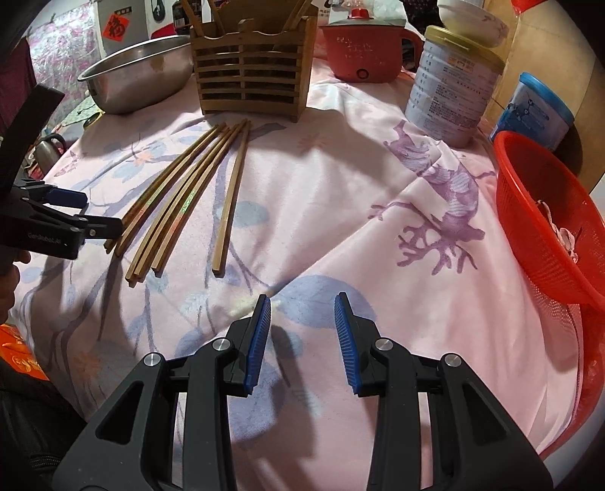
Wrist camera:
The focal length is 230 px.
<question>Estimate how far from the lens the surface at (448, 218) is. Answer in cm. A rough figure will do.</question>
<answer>~19 centimeters</answer>
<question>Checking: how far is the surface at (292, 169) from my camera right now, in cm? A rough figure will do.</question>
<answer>~21 centimeters</answer>
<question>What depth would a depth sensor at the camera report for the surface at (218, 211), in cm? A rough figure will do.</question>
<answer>~18 centimeters</answer>
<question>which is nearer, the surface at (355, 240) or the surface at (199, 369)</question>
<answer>the surface at (199, 369)</answer>
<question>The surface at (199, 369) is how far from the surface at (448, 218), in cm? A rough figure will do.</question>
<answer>~23 centimeters</answer>
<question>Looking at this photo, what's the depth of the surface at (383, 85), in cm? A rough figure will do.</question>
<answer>~36 centimeters</answer>
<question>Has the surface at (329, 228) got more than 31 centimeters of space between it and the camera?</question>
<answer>no</answer>
